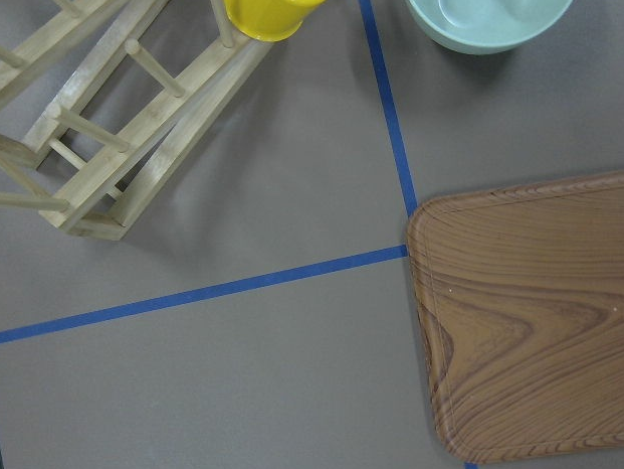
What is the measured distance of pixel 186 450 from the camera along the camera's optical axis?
0.40 metres

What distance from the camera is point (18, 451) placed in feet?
1.35

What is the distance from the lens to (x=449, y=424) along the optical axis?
37.6 centimetres

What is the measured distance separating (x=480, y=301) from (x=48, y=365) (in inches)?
14.82

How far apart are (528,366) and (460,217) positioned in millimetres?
131

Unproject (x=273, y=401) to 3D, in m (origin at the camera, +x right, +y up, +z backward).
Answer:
(-0.032, -0.141, -0.396)

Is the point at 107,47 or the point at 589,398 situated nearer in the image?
the point at 589,398

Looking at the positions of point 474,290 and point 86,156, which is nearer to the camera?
point 474,290

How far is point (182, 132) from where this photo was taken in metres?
0.40

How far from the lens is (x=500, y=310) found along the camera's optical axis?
378 mm

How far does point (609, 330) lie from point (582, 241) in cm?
7.4

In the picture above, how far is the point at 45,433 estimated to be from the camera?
16.12 inches

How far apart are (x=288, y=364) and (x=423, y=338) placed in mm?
115

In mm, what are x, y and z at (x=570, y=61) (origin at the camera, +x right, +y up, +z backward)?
(219, 146, -394)

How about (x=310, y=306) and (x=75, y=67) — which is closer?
(x=310, y=306)

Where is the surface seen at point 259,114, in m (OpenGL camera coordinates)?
(-0.046, 0.106, -0.411)

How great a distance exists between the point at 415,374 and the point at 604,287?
167mm

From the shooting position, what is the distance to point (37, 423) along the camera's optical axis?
41.0cm

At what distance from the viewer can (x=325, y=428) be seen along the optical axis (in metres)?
0.39

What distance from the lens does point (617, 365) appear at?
370 mm

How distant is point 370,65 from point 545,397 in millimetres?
310
